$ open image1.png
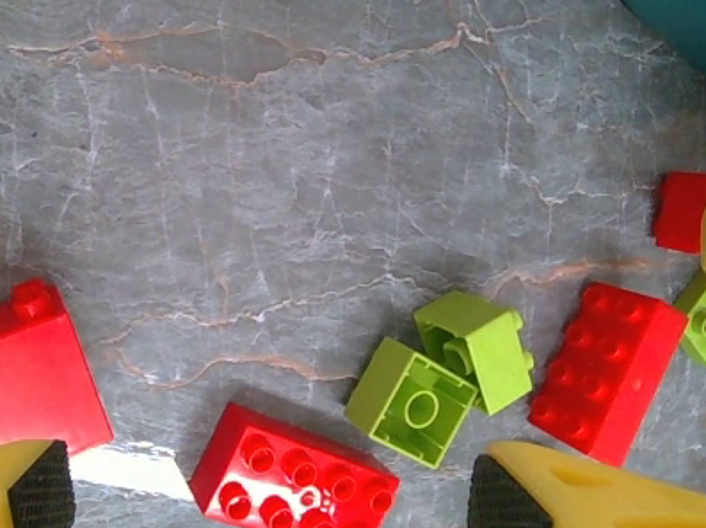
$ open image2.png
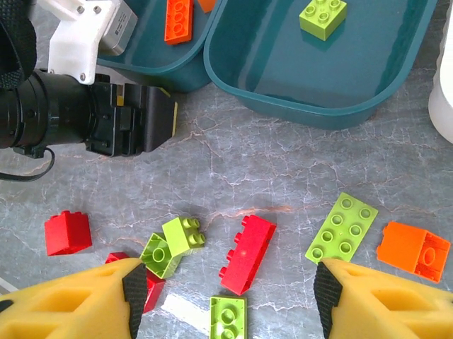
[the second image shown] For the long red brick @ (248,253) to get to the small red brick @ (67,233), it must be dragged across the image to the left.
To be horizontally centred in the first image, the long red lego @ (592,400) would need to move left.
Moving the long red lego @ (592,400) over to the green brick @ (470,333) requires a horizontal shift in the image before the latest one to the left.
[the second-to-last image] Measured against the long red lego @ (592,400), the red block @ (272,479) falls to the left in the image.
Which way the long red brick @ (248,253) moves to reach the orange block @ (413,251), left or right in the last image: right.
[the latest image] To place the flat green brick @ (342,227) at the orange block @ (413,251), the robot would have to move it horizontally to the right in the image.
